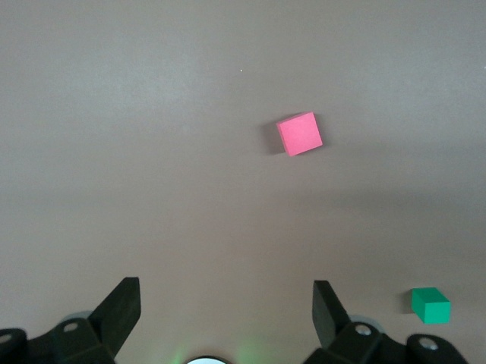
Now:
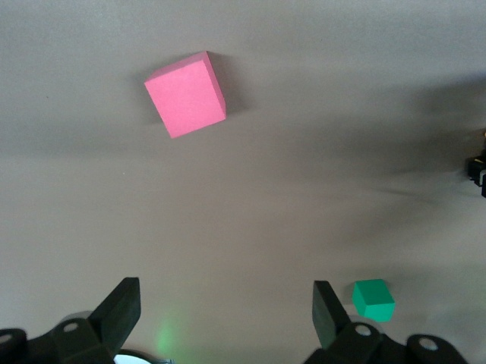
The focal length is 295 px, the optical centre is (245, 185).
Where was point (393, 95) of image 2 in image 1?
[422, 136]
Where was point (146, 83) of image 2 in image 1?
[279, 124]
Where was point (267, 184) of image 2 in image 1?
[340, 198]
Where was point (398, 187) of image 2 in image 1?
[436, 202]
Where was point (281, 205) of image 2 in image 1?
[350, 215]
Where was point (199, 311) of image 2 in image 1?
[281, 315]
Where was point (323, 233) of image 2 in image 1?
[382, 240]
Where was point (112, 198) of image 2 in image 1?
[233, 207]
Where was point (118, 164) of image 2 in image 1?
[242, 182]
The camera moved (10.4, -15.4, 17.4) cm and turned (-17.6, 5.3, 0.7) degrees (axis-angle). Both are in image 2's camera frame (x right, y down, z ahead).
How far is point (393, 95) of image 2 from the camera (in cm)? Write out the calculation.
Match in image 1: (422, 136)
Lens distortion: small
With the camera's turn undone = (422, 136) rotated by (17.6, -5.3, -0.7) degrees = (401, 38)
Disparity in y = 38 − 95 = -57 px
Pixels from centre = 38 − 185 = -147 px
Depth = (focal length × move down − pixels from centre × move ahead) / disparity = (295 × (-15.4) − (-147) × 17.4) / (-57) = (-4543 − (-2557.8)) / (-57) = -1985.2 / (-57) = 34.8 cm
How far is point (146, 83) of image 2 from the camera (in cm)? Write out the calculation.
Match in image 1: (279, 124)
Lens distortion: small
With the camera's turn undone = (279, 124) rotated by (17.6, -5.3, -0.7) degrees = (252, 20)
Disparity in x = 252 − 146 = 106 px
Pixels from centre = 252 − 245 = 7 px
Depth = (focal length × move right − pixels from centre × move ahead) / disparity = (295 × 10.4 − 7 × 17.4) / 106 = (3068 − 121.8) / 106 = 2946.2 / 106 = 27.8 cm
